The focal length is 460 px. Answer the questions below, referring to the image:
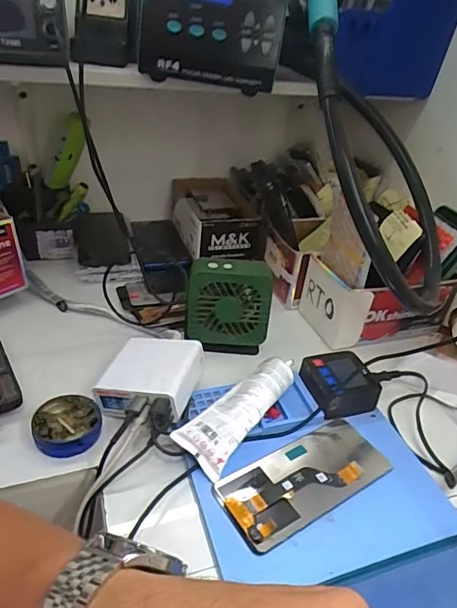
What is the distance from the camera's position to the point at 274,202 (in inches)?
26.76

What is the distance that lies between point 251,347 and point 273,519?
217 millimetres

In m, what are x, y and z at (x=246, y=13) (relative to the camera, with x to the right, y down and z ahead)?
(0.018, -0.304, 0.482)

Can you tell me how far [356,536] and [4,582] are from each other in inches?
10.65

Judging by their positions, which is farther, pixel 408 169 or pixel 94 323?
pixel 94 323

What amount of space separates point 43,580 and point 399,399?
0.425m

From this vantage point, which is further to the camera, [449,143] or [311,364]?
[449,143]

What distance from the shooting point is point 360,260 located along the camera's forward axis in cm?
52.8

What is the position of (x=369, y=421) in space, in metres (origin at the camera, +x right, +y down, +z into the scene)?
(0.149, 0.125, 0.489)

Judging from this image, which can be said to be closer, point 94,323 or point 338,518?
point 338,518

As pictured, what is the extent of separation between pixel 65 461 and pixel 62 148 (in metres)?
0.422

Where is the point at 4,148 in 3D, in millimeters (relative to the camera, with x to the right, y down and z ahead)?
(-322, -224, 662)

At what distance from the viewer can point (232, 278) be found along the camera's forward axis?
507 mm

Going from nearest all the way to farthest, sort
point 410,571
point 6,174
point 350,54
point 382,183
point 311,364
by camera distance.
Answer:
point 410,571 → point 311,364 → point 350,54 → point 6,174 → point 382,183

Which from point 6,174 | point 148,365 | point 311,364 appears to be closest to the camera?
point 148,365

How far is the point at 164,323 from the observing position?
0.578 meters

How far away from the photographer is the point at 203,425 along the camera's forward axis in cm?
41.7

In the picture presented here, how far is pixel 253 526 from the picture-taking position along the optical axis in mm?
371

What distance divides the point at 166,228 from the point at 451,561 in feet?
1.991

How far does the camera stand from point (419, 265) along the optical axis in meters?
0.560

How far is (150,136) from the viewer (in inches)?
27.10

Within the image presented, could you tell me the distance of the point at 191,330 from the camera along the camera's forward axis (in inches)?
21.26

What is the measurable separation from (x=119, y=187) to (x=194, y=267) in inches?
17.24
